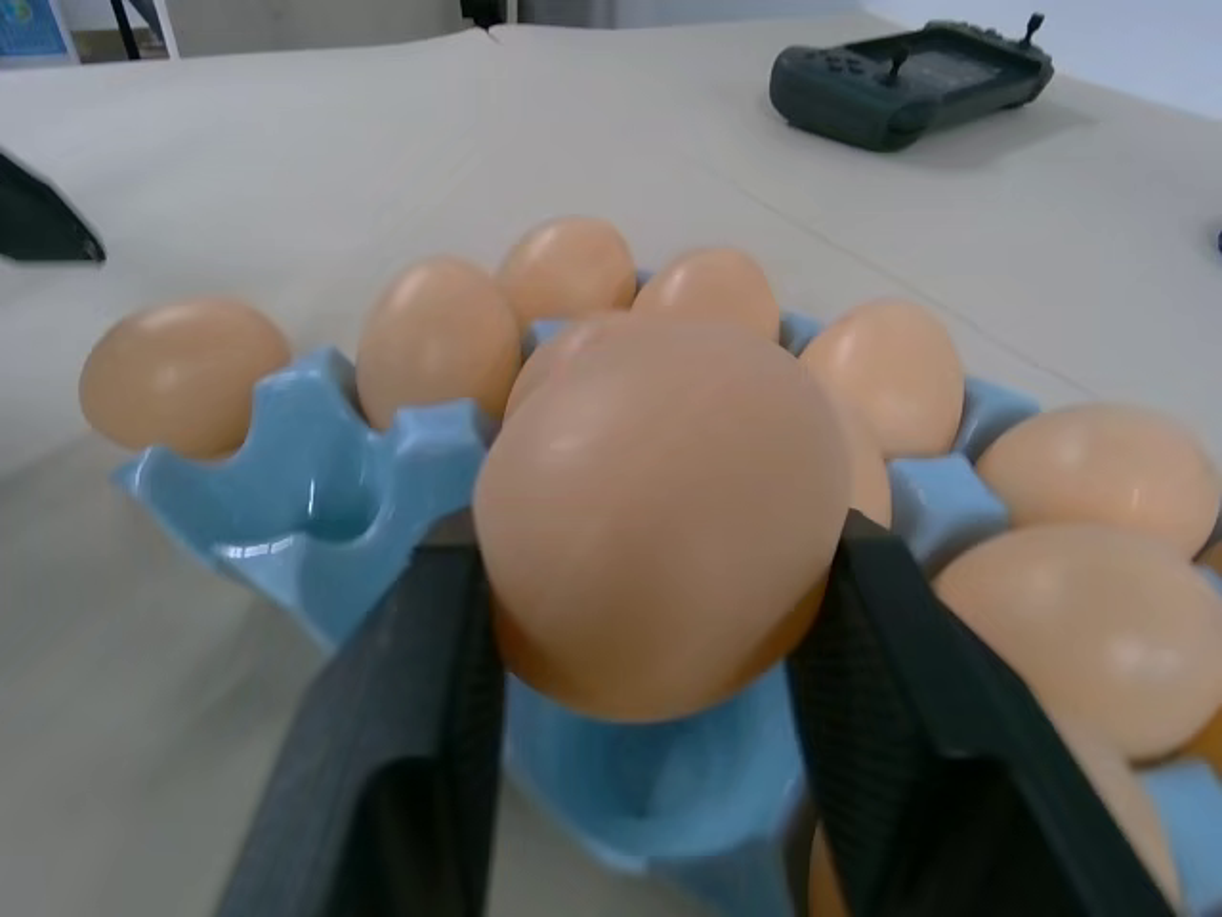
I want to know how far the egg carton at (316, 516) is from the camera.
Close to 7.0 inches.

Looking at the smooth tan-orange egg at (440, 339), how wide is it?
roughly 1.6 inches

What is the Euclidean distance between the egg carton at (316, 516) and the smooth tan-orange egg at (440, 339)?
Somewhere around 2.0 inches.

From this vantage point, how far off is the smooth tan-orange egg at (440, 339)?
It's about 7.1 inches away.

